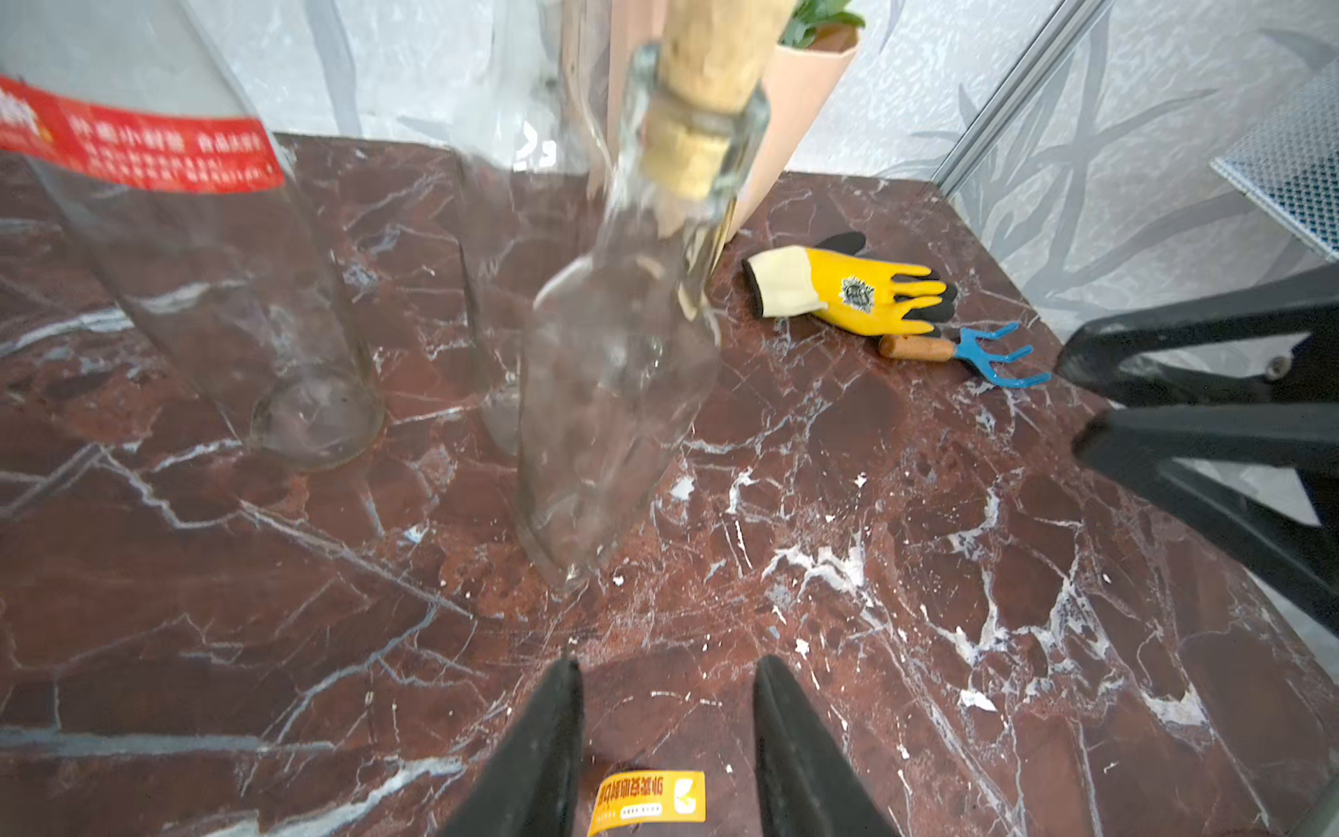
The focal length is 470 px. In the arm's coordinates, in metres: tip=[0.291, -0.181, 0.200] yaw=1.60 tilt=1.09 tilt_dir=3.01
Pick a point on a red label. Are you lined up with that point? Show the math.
Red label: pixel (137, 148)
Spot straight below the gripper: (565, 728)
Offset right in the picture ≈ -0.154 m
Offset up in the picture ≈ 0.125 m
Picture right, in the arm's axes = (cos(yaw), sin(yaw)) = (cos(1.60), sin(1.60)) = (-0.029, 1.000)
Picture up, in the arm's axes = (-sin(yaw), cos(yaw)) = (-1.000, -0.029)
Move = offset right × picture right + offset up × picture up = -0.154 × (-0.029, 1.000) + 0.125 × (-1.000, -0.029) = (-0.121, -0.158) m
Goal = tip + move = (0.291, -0.181) + (-0.121, -0.158) = (0.170, -0.339) m
Distance to move = √((-0.121)² + (-0.158)²) = 0.199 m
Lined up (within 0.02 m)? 0.199 ≥ 0.02, so no
